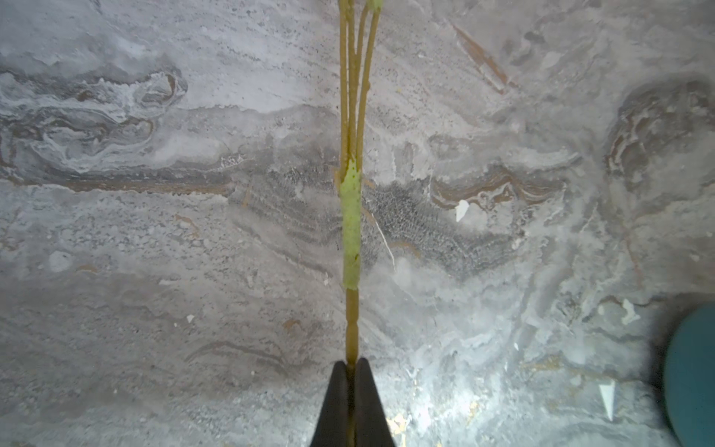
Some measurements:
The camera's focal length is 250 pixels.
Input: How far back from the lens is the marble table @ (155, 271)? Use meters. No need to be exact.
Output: 0.13 m
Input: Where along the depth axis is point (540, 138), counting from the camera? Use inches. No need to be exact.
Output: 6 in
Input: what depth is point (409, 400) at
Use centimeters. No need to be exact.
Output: 13 cm
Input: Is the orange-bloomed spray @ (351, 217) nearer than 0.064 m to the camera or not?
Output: No
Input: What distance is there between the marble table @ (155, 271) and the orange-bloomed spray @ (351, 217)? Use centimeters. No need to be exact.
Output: 11 cm
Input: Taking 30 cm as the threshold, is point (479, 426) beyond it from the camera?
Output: No
